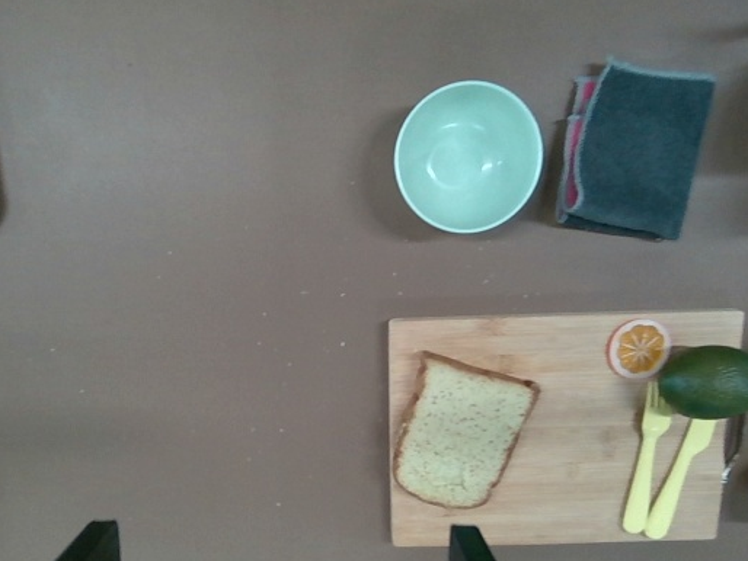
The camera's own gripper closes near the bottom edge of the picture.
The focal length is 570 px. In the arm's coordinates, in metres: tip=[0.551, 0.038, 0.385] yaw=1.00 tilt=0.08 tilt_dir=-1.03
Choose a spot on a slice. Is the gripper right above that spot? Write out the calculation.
Slice: pixel (466, 412)
Spot straight below the gripper: (325, 320)
Error right in the picture ≈ 0.133 m
Error up in the picture ≈ -0.085 m
Picture right, in the arm's axes = (cos(yaw), sin(yaw)) = (cos(1.00), sin(1.00)) = (0.540, 0.841)
Picture up, in the arm's axes = (-sin(yaw), cos(yaw)) = (-0.841, 0.540)
Move = error right × picture right + error up × picture up = 0.133 × (0.540, 0.841) + (-0.085) × (-0.841, 0.540) = (0.143, 0.066) m
Target = tip + move = (0.551, 0.038) + (0.143, 0.066) = (0.694, 0.104) m
Length of the move = √(0.143² + 0.066²) = 0.157 m
Lined up (within 0.02 m)? 0.157 ≥ 0.02, so no
